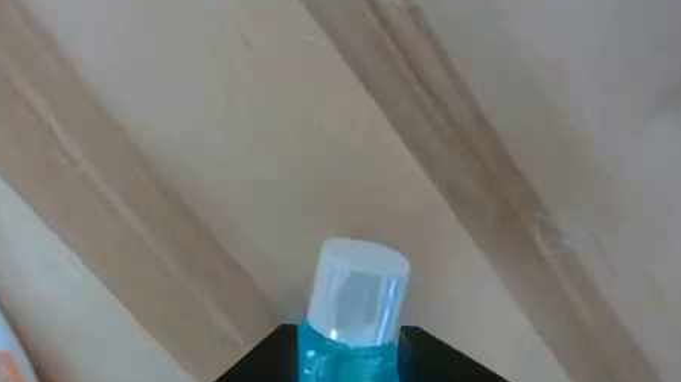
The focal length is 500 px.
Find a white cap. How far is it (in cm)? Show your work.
Pixel: (364, 271)
Endpoints: (348, 345), (368, 242)
Apparent size = sqrt((368 - 348)**2 + (345 - 242)**2) = 105 px
Real size ~ 2.8 cm
Distance from the camera = focal length * real size / apparent size = 500 * 2.8 / 105 = 13.3 cm
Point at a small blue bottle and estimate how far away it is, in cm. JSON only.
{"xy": [351, 327], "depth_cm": 12.7}
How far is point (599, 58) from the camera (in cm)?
11.5
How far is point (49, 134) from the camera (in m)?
0.129
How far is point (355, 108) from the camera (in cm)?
12.2
